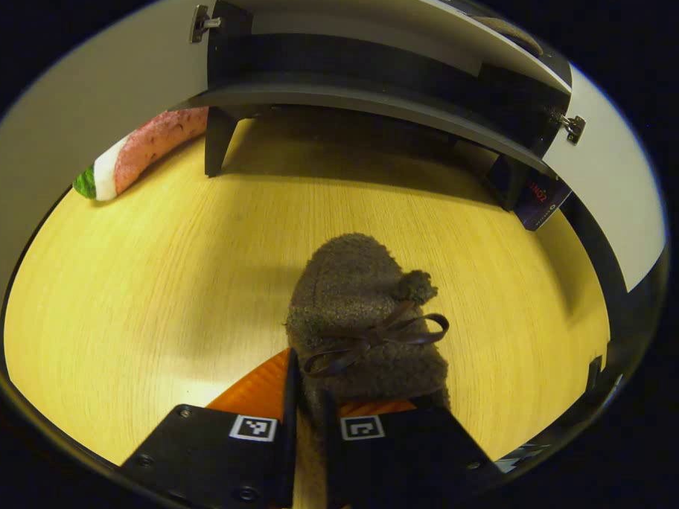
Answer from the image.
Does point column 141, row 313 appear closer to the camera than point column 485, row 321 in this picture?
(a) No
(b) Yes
(b)
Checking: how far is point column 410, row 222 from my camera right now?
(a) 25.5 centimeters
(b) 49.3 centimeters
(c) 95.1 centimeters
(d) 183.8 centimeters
(a)
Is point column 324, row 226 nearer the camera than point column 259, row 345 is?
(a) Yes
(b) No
(b)
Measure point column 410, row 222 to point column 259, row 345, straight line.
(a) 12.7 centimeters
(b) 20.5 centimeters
(b)
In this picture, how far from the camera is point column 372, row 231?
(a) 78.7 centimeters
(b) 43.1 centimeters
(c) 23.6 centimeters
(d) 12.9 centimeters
(c)
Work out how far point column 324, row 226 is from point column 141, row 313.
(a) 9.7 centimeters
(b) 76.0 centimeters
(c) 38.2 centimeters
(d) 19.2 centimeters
(d)
